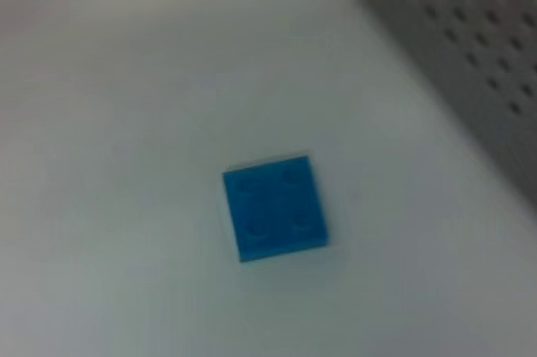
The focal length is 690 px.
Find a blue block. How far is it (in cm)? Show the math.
Pixel: (278, 219)
Opposite edges: (267, 164), (284, 252)
Apparent span = sqrt((284 - 267)**2 + (252 - 164)**2) = 90 px
Real span ~ 3.3 cm
Depth = focal length * real span / apparent span = 690 * 3.3 / 90 = 25.3 cm
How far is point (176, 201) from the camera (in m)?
0.252
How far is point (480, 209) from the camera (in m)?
0.246
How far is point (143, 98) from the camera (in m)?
0.265
